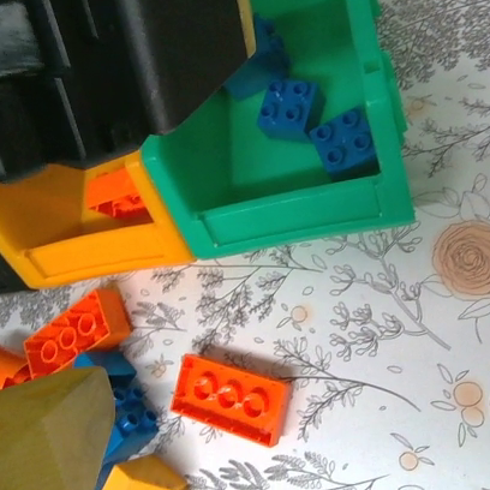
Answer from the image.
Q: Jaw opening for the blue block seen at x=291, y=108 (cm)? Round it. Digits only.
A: 3
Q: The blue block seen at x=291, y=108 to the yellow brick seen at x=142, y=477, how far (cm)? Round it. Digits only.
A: 21
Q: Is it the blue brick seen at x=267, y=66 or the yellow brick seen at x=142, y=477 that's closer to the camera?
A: yellow brick
